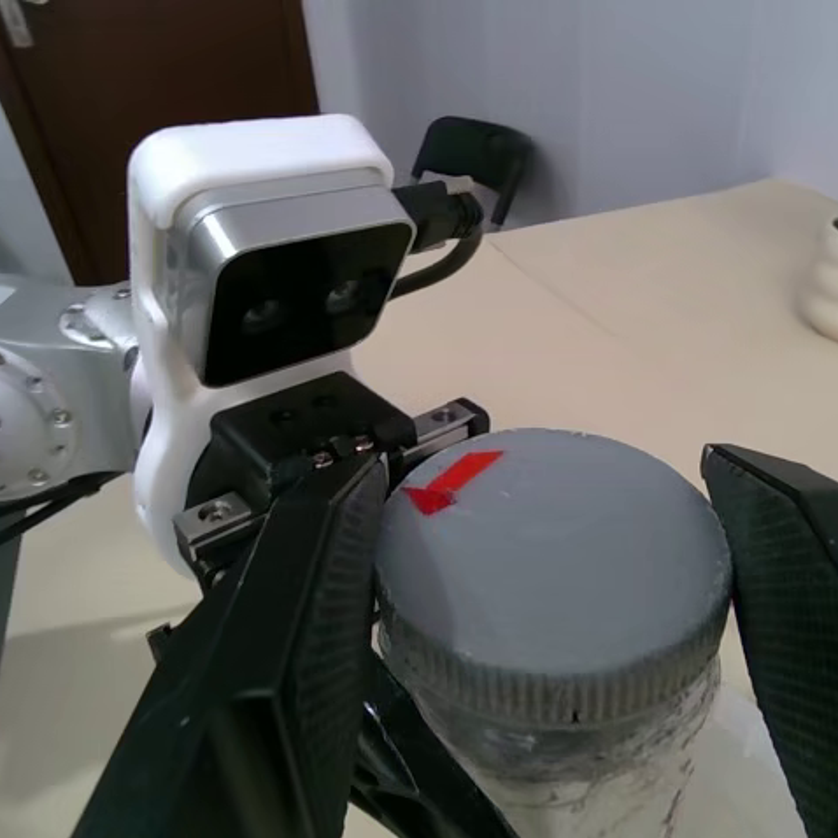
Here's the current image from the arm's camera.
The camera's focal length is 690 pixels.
Estimate depth: the lid seen at (546, 570). Answer in mm.
87
The lid seen at (546, 570) — how wide is it in reality? Answer in mm.
44
